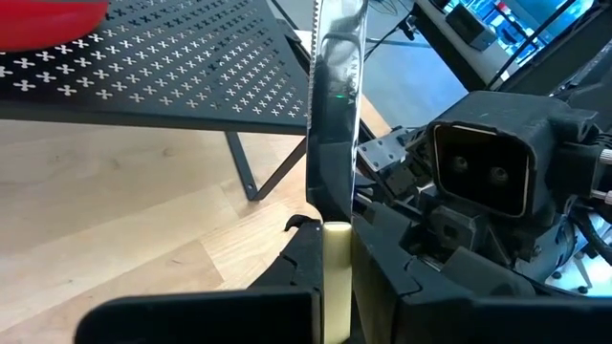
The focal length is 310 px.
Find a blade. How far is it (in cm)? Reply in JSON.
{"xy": [338, 28], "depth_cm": 9.3}
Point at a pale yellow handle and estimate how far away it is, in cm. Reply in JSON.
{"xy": [337, 229], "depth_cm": 9.3}
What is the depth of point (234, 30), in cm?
27.7
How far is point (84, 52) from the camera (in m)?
0.177
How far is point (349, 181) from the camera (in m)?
0.098
